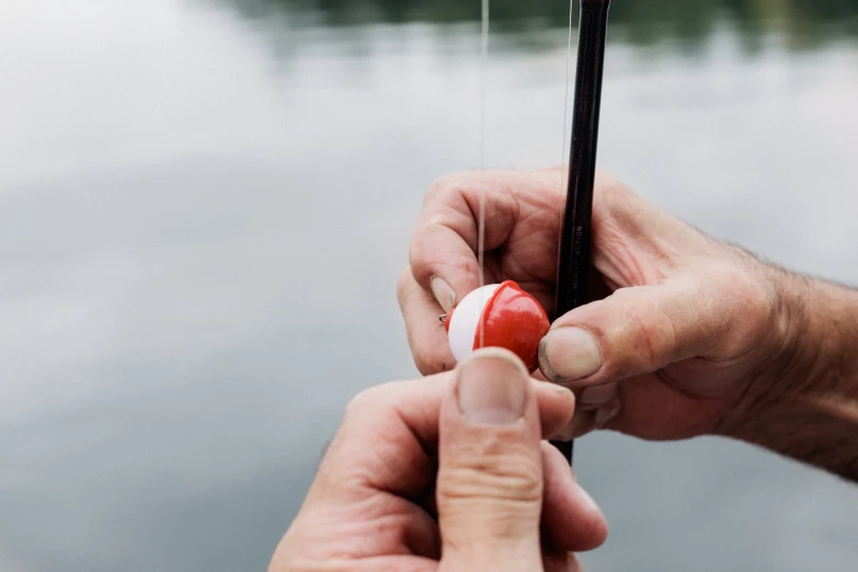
The picture puts the red and white bobber near <498, 322> at a depth of 37cm.
The spot at pixel <645, 346> sits 39cm from the camera.
As far as I can tell, the spot at pixel <633, 310> is 39cm from the camera.
